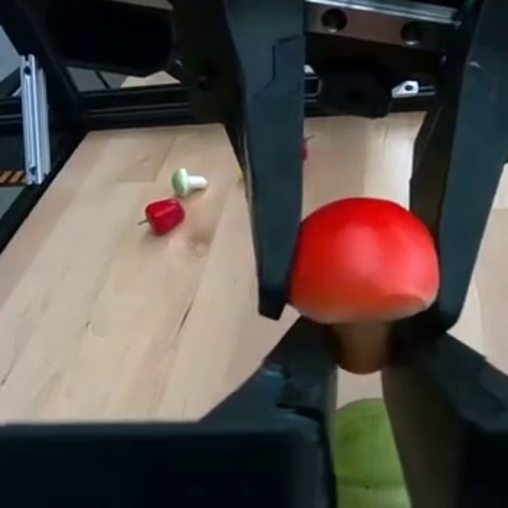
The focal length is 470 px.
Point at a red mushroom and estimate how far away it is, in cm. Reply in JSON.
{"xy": [366, 262], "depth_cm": 8.0}
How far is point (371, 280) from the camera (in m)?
0.080
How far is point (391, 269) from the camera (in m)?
0.080
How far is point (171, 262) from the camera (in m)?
0.451
